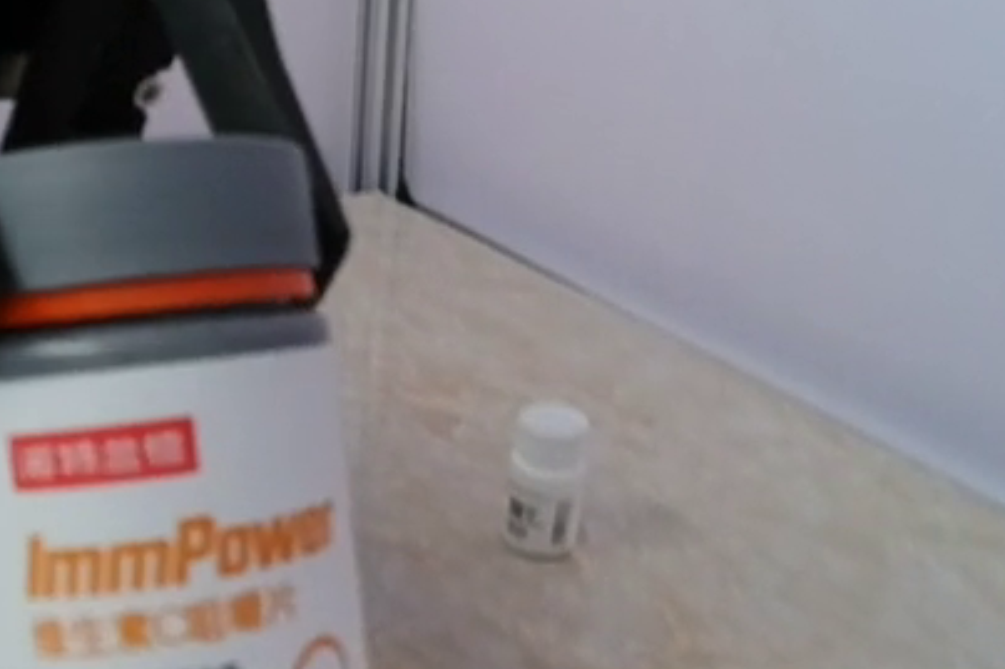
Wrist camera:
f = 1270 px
Q: Please state which is smaller in reality, the white bottle or the dark grey round cap at (x=90, y=212).
A: dark grey round cap
Q: Which way must the white bottle move to reach the dark grey round cap at (x=90, y=212), left or right?
A: left
Q: Suppose the white bottle doesn't move. Would the dark grey round cap at (x=90, y=212) have to travel farther from the camera or closer to the camera to reach it?
A: farther
Q: On screen, must the dark grey round cap at (x=90, y=212) move down or up to reach the white bottle?
A: down
